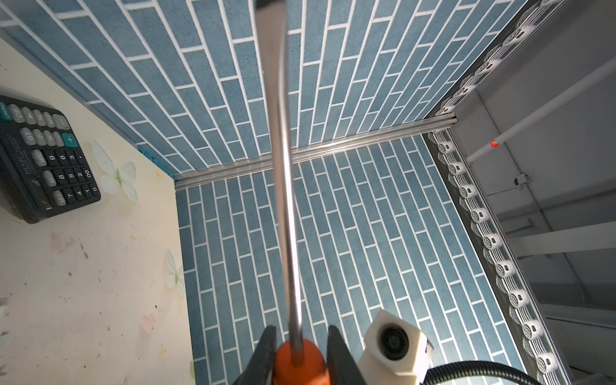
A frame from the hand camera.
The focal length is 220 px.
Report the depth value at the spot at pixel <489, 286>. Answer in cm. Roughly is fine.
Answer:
approx. 63 centimetres
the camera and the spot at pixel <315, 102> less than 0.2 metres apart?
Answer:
no
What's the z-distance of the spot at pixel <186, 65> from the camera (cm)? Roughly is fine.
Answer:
approx. 37 centimetres
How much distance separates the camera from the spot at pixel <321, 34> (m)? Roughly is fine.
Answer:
approx. 0.38 metres
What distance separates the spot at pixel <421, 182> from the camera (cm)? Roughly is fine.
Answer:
approx. 71 centimetres
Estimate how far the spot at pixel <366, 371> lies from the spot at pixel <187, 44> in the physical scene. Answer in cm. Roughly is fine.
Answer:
approx. 46 centimetres
